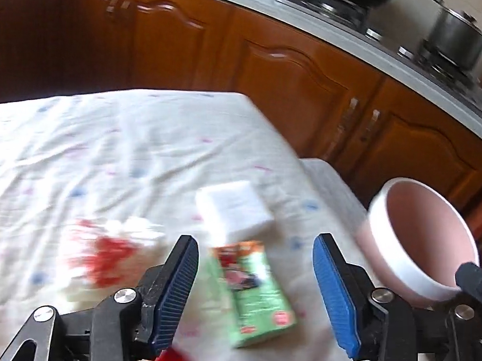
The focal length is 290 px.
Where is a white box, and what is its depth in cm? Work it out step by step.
Location: (234, 211)
Edge pixels: (201, 220), (264, 203)
Span in pixels = √((264 - 201)² + (220 - 203)²) = 65 px
Actual span ≈ 6.6 cm
Distance from the camera = focal length · actual span / span in pixels = 290 · 6.6 / 65 = 29.4 cm
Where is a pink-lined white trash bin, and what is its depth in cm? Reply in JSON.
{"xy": [423, 235], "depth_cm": 44.8}
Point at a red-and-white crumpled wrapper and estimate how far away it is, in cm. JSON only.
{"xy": [106, 253], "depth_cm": 17.6}
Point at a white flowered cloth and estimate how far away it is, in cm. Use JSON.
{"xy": [78, 150], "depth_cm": 29.7}
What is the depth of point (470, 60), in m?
0.71
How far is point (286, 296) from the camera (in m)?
0.25
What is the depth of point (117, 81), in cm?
107.5
